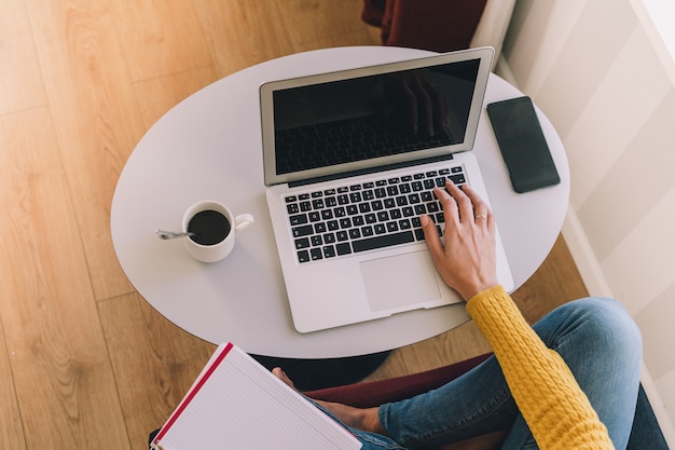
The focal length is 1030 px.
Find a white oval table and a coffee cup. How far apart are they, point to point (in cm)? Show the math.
White oval table: pixel (253, 267), depth ≈ 145.8 cm
Coffee cup: pixel (211, 230), depth ≈ 142.7 cm
Offset in the image plane ≈ 7.6 cm
Depth offset = 145.8 − 142.7 = 3.1 cm
Total distance = √(offset in the image plane² + depth offset²) = √(7.6² + 3.1²) = 8.2 cm
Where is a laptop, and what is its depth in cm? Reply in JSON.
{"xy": [370, 181], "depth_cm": 149.1}
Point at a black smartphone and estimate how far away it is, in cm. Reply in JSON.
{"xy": [522, 145], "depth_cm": 156.1}
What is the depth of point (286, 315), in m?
1.44
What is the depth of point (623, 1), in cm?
172.2
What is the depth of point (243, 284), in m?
1.45
